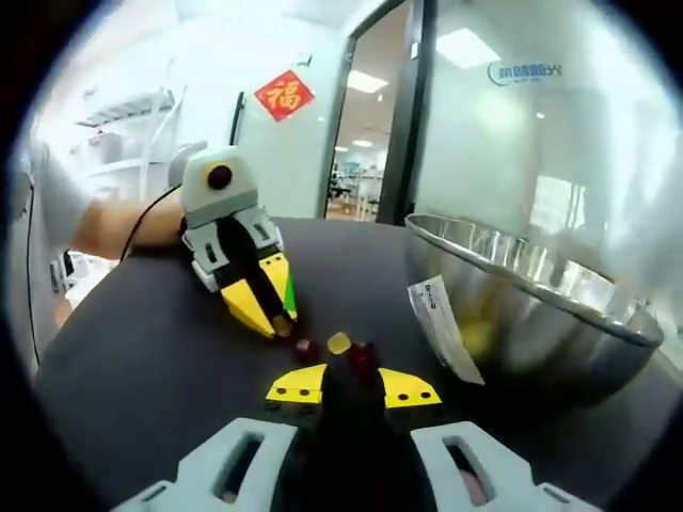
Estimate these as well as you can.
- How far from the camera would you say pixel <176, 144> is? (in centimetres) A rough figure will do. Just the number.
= 120
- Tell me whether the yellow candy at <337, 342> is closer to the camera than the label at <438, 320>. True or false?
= False.
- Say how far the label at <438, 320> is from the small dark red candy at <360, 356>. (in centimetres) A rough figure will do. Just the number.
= 6
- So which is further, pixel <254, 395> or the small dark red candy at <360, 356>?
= small dark red candy at <360, 356>
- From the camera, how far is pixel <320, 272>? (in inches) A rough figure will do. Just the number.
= 10
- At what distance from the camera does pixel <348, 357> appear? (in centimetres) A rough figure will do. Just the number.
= 13
